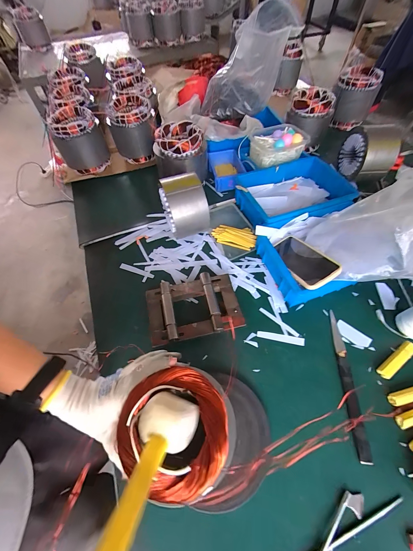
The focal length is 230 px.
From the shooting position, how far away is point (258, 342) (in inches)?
19.75

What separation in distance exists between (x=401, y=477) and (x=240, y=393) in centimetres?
27.9

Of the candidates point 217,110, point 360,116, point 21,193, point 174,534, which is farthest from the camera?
point 21,193

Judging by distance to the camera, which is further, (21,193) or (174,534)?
(21,193)

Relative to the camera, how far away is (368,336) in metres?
0.500

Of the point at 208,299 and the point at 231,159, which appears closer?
the point at 208,299

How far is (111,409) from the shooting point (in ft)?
0.977

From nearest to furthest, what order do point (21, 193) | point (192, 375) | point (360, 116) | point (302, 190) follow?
point (192, 375) < point (302, 190) < point (360, 116) < point (21, 193)

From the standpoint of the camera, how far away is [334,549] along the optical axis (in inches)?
13.35

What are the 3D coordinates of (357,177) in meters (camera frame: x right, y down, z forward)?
(0.465, -0.303, 0.725)

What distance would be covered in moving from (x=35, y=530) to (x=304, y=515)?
14.33 inches

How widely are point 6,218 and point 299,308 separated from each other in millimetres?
2445

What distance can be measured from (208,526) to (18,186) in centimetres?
280.2

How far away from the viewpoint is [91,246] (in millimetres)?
666

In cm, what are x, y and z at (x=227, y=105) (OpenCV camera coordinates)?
(6.8, -55.1, 76.1)

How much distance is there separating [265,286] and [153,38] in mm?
1801

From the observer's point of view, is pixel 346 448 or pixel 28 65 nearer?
pixel 346 448

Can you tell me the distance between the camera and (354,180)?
2.439 ft

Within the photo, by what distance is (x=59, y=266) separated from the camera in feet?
5.409

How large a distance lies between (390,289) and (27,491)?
0.736 metres

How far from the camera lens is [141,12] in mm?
1383

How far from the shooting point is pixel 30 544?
10.38 inches

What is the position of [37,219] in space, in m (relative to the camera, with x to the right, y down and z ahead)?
(-1.403, -0.463, 1.944)
